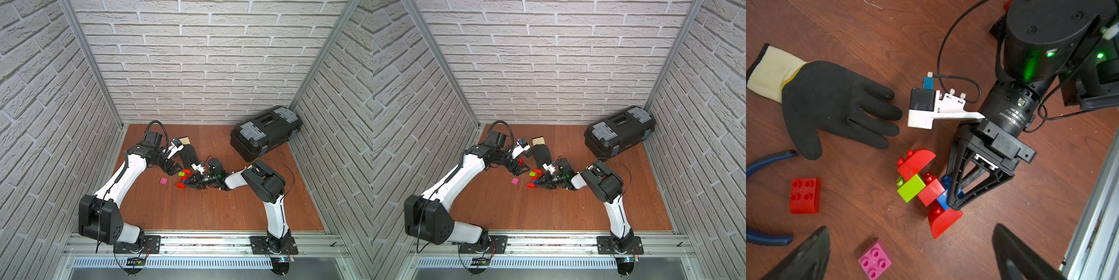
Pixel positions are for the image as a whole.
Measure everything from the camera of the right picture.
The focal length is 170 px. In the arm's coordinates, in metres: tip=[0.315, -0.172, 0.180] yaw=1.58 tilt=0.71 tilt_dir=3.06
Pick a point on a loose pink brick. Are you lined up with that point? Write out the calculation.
Loose pink brick: pixel (875, 262)
Where the gripper would land if it went straight down: (905, 201)
Gap right in the picture ≈ -0.039 m
Gap up in the picture ≈ -0.075 m
Picture right, in the arm's axes = (cos(yaw), sin(yaw)) = (cos(1.58), sin(1.58)) = (-0.009, 1.000)
Picture up, in the arm's axes = (-sin(yaw), cos(yaw)) = (-1.000, -0.009)
Move = gap right × picture right + gap up × picture up = -0.039 × (-0.009, 1.000) + (-0.075) × (-1.000, -0.009) = (0.075, -0.038) m
Goal = tip + move = (0.315, -0.172) + (0.075, -0.038) = (0.390, -0.210) m
Distance to move = √(0.075² + (-0.038)²) = 0.084 m
Lined up (within 0.02 m)? 0.084 ≥ 0.02, so no
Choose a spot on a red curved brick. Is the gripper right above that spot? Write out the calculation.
Red curved brick: pixel (915, 162)
Where the gripper would land if it went straight down: (905, 201)
Gap right in the picture ≈ 0.012 m
Gap up in the picture ≈ 0.045 m
Picture right, in the arm's axes = (cos(yaw), sin(yaw)) = (cos(1.58), sin(1.58)) = (-0.009, 1.000)
Picture up, in the arm's axes = (-sin(yaw), cos(yaw)) = (-1.000, -0.009)
Move = gap right × picture right + gap up × picture up = 0.012 × (-0.009, 1.000) + 0.045 × (-1.000, -0.009) = (-0.045, 0.012) m
Goal = tip + move = (0.315, -0.172) + (-0.045, 0.012) = (0.270, -0.160) m
Distance to move = √((-0.045)² + 0.012²) = 0.047 m
Lined up (within 0.02 m)? 0.047 ≥ 0.02, so no
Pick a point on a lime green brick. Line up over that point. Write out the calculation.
Lime green brick: pixel (910, 191)
Where the gripper would land if it went straight down: (905, 201)
Gap right in the picture ≈ 0.006 m
Gap up in the picture ≈ 0.011 m
Picture right, in the arm's axes = (cos(yaw), sin(yaw)) = (cos(1.58), sin(1.58)) = (-0.009, 1.000)
Picture up, in the arm's axes = (-sin(yaw), cos(yaw)) = (-1.000, -0.009)
Move = gap right × picture right + gap up × picture up = 0.006 × (-0.009, 1.000) + 0.011 × (-1.000, -0.009) = (-0.011, 0.006) m
Goal = tip + move = (0.315, -0.172) + (-0.011, 0.006) = (0.304, -0.166) m
Distance to move = √((-0.011)² + 0.006²) = 0.013 m
Lined up already (within 0.02 m)? 0.013 < 0.02, so yes
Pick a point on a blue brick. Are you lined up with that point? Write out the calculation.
Blue brick: pixel (943, 198)
Where the gripper would land if it went straight down: (905, 201)
Gap right in the picture ≈ 0.049 m
Gap up in the picture ≈ 0.003 m
Picture right, in the arm's axes = (cos(yaw), sin(yaw)) = (cos(1.58), sin(1.58)) = (-0.009, 1.000)
Picture up, in the arm's axes = (-sin(yaw), cos(yaw)) = (-1.000, -0.009)
Move = gap right × picture right + gap up × picture up = 0.049 × (-0.009, 1.000) + 0.003 × (-1.000, -0.009) = (-0.003, 0.049) m
Goal = tip + move = (0.315, -0.172) + (-0.003, 0.049) = (0.312, -0.123) m
Distance to move = √((-0.003)² + 0.049²) = 0.049 m
Lined up (within 0.02 m)? 0.049 ≥ 0.02, so no
